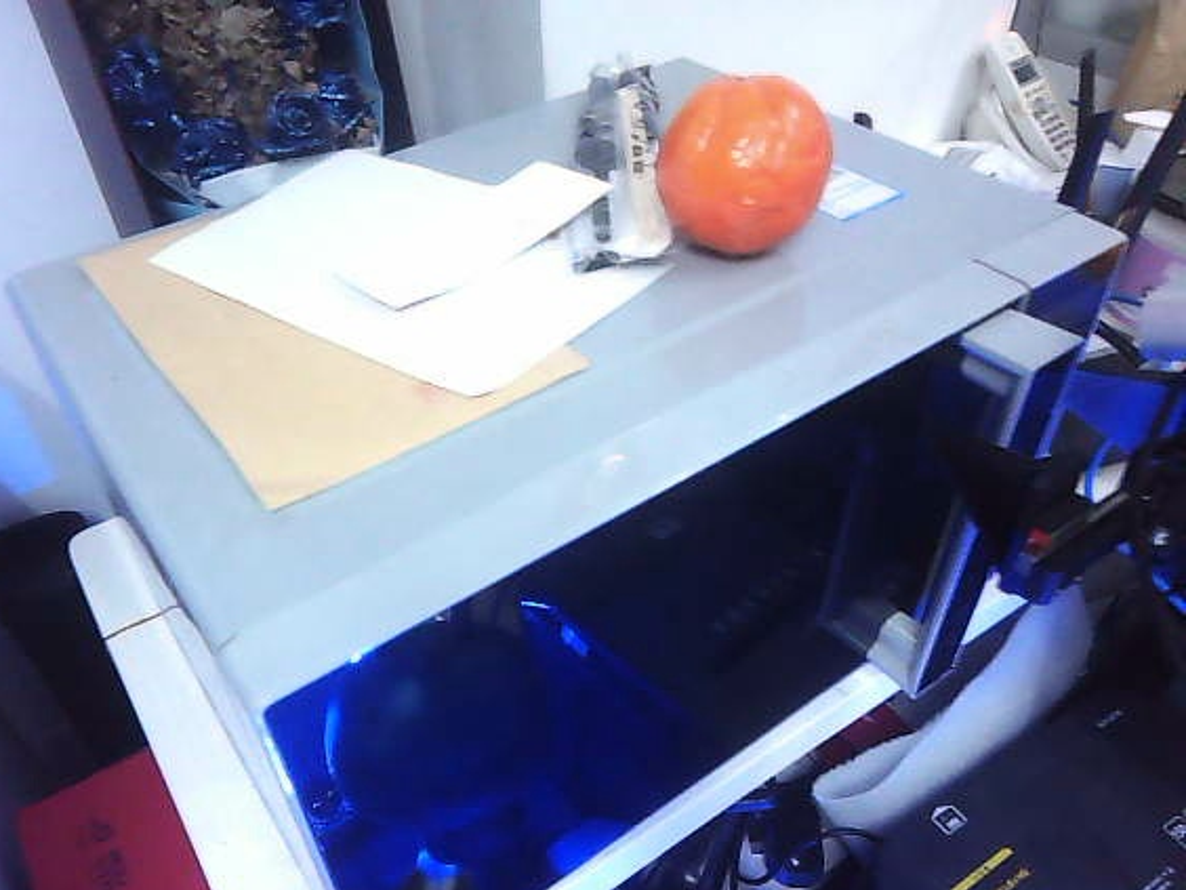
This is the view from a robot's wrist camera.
The width of the orange is 7.5 centimetres.
The brown envelope at (272, 388) lies at a distance from the orange at (745, 160) of about 21.9 centimetres.
Between the orange and the crumpled wrapper, the greater distance from the camera belongs to the crumpled wrapper.
